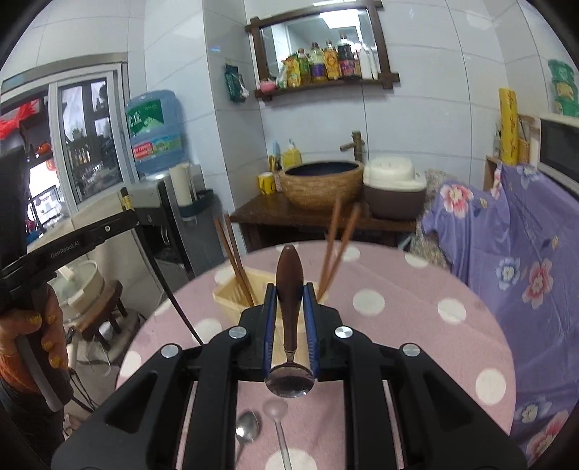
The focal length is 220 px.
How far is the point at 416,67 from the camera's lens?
738 mm

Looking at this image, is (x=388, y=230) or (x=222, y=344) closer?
(x=222, y=344)

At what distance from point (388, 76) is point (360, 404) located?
118.7 centimetres

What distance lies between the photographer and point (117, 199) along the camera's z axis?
2.918ft

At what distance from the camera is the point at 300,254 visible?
631 mm

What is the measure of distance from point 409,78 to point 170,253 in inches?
59.65

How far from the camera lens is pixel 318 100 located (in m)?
1.03

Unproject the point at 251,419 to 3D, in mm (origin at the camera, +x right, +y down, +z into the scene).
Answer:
(-53, 261, 228)

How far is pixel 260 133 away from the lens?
3.945 feet

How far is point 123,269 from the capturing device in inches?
36.51

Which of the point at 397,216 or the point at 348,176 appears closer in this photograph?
the point at 397,216

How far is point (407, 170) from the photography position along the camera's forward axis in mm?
637

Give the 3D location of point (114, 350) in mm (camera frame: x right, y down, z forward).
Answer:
(-556, 373, 469)

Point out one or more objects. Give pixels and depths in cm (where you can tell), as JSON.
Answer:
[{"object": "brown wooden handle", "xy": [289, 285], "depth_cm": 12.6}, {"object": "metal spoon", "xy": [248, 428]}, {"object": "cream holder", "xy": [231, 294], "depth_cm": 31.2}, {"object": "pink dotted table", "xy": [397, 314], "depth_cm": 38.0}, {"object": "clear spoon", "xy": [277, 416]}]

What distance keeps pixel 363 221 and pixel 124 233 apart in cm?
114.7

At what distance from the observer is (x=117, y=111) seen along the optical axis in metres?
0.79

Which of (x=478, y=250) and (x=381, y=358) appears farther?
(x=478, y=250)

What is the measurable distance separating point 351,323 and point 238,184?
87.5 cm
